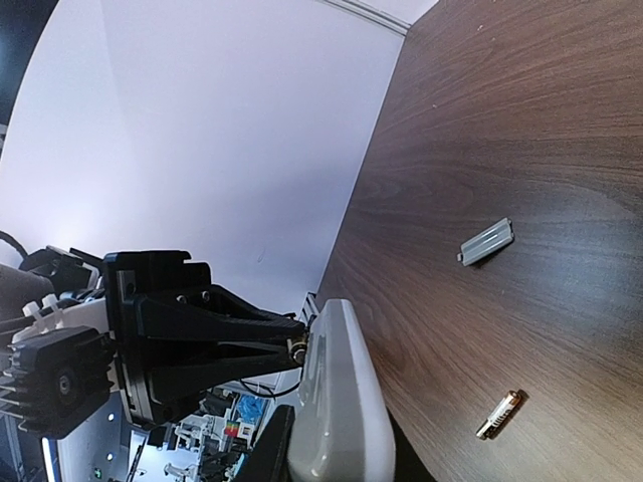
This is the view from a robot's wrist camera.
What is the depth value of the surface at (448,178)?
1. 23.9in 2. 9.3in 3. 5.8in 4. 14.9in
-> 4.
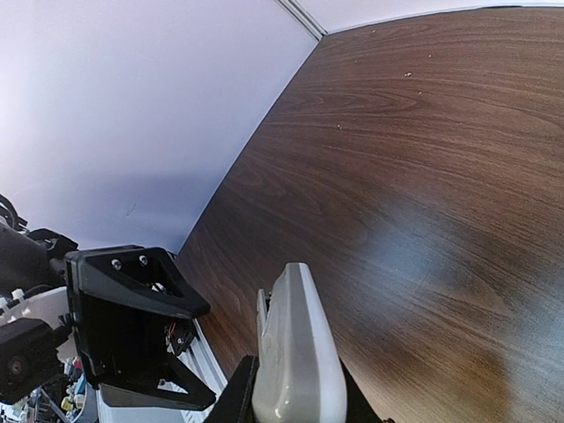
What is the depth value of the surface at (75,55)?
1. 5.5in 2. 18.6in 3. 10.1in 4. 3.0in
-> 2.
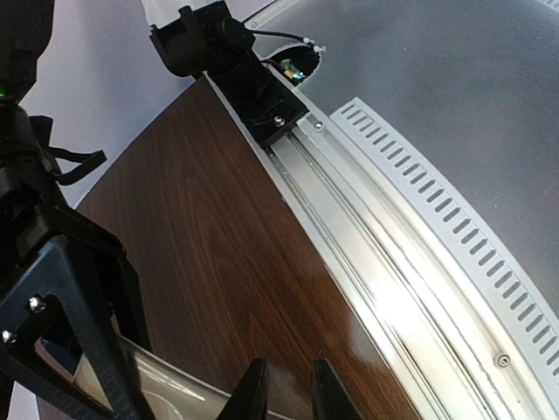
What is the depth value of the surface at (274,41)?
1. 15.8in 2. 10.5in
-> 1.
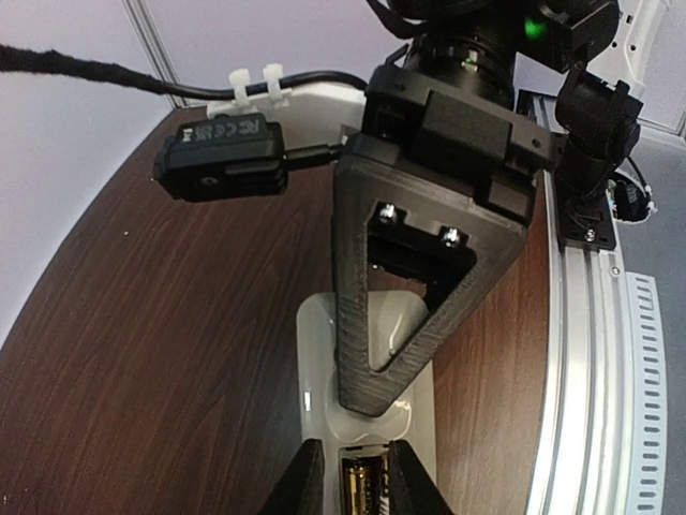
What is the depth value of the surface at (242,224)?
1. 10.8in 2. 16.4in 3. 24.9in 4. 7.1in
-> 2.
